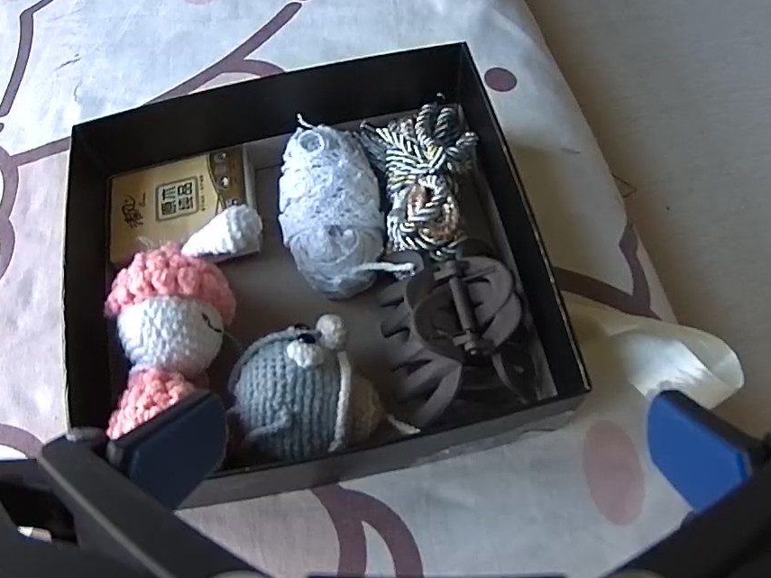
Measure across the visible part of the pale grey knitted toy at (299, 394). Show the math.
Real size ≈ 4.9 cm
Endpoints: (240, 421), (353, 370)
Size in the image = √((353 − 240)² + (421 − 370)²) = 124 px
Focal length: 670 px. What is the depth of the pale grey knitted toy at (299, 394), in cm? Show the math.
Distance from the camera = focal length × real size / size in the image = 670 × 4.9 / 124 = 26.5 cm
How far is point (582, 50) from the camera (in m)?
0.644
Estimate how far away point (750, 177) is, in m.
0.573
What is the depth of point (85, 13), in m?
0.426
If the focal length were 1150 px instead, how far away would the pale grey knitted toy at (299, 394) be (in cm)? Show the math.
Distance from the camera = focal length × real size / size in the image = 1150 × 4.9 / 124 = 45.4 cm
